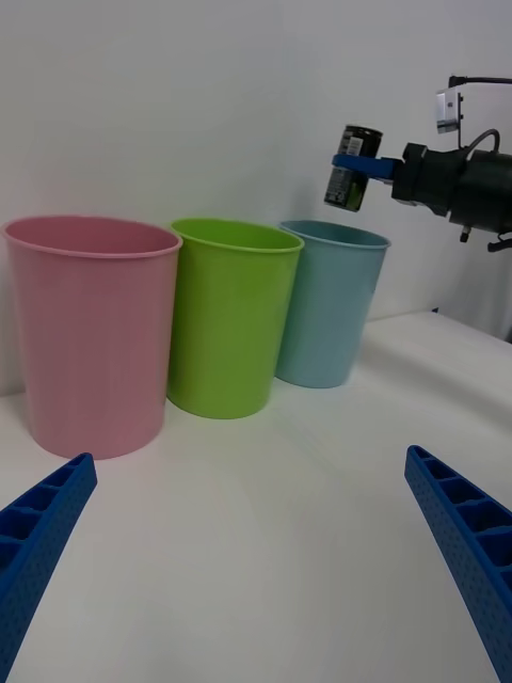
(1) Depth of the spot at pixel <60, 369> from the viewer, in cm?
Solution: ~37.8 centimetres
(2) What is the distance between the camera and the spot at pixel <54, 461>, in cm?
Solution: ~41.2 centimetres
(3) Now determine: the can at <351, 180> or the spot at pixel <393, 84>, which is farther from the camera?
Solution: The spot at pixel <393, 84>
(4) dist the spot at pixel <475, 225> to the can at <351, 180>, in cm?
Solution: ~14.8 centimetres
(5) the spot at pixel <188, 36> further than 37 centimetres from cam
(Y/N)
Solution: Y
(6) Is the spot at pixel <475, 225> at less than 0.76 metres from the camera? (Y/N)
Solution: Y
